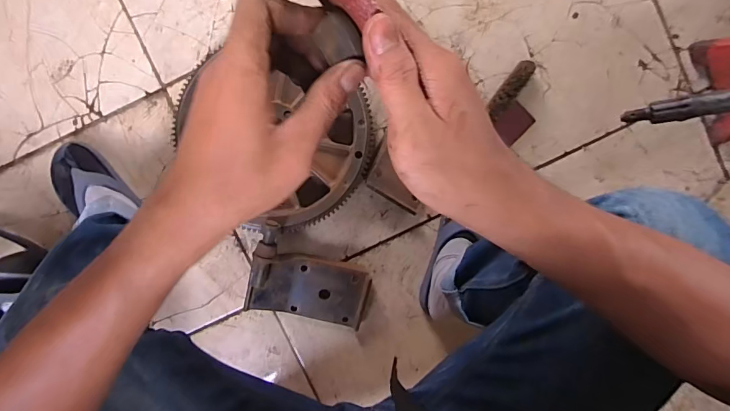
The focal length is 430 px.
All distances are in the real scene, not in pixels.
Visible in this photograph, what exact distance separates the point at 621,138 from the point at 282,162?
756 mm

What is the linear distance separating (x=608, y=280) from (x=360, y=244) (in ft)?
1.69

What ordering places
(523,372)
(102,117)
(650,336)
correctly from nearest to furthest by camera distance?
1. (650,336)
2. (523,372)
3. (102,117)

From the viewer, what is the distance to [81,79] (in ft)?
2.22

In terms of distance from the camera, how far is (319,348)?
0.74m

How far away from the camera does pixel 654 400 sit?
0.36 metres

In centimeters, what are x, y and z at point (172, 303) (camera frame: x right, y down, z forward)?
(-33.9, 17.3, 70.6)

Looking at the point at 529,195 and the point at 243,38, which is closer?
the point at 243,38

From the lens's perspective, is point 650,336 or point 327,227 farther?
point 327,227

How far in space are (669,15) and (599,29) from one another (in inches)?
4.79

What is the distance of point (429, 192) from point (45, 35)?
783mm

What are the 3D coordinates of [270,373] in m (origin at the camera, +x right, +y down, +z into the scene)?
(-0.169, 0.297, 0.731)

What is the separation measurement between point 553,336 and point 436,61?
25.5cm

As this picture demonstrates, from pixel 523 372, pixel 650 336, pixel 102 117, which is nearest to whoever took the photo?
pixel 650 336

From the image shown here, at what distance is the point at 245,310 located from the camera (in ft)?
2.32

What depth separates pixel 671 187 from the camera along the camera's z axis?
0.80 metres

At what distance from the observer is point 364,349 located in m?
0.75

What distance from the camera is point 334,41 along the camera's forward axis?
0.21 metres

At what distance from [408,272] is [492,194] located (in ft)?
1.80

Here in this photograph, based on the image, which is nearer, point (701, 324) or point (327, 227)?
point (701, 324)

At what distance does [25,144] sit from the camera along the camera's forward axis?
672 millimetres

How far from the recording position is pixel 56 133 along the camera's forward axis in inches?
26.62

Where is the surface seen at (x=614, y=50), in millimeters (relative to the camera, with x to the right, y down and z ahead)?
(414, -261, 787)
